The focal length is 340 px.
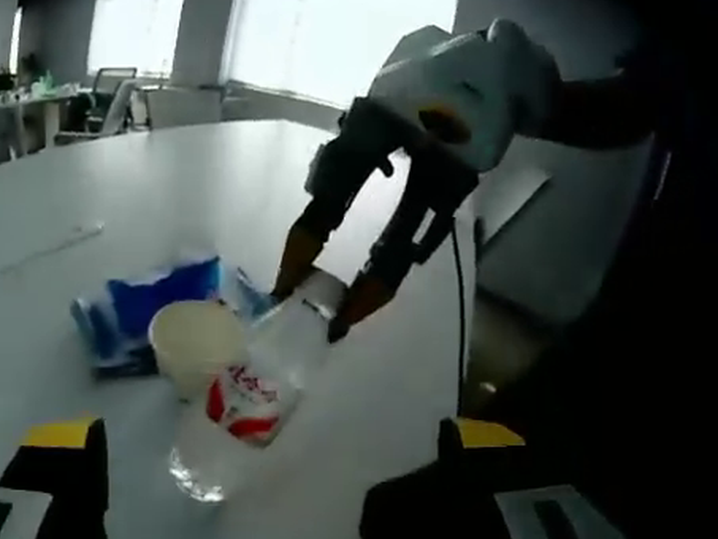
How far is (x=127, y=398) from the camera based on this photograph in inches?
9.35

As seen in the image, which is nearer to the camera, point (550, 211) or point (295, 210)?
point (295, 210)

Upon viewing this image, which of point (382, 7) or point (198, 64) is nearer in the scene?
point (382, 7)

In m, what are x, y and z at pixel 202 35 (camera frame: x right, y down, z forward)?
(-1.310, -2.152, 2.258)

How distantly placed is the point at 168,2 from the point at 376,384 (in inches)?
151.65

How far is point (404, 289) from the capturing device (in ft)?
1.67

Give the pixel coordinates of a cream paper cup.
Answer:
(194,343)

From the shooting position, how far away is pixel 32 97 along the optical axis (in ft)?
4.99

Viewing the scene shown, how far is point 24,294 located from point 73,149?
67.6cm

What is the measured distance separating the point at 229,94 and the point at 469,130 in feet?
9.86

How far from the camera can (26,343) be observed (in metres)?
0.22

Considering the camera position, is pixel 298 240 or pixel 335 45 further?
pixel 335 45

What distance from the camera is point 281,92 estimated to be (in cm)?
235.3

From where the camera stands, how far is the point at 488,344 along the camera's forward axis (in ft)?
5.90

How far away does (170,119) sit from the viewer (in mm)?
1321

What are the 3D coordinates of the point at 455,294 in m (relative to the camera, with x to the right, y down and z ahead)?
(0.160, 0.040, 0.534)

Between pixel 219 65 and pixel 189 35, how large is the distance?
0.54 metres

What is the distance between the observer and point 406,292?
0.50 metres

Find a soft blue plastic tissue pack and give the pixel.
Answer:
(149, 308)
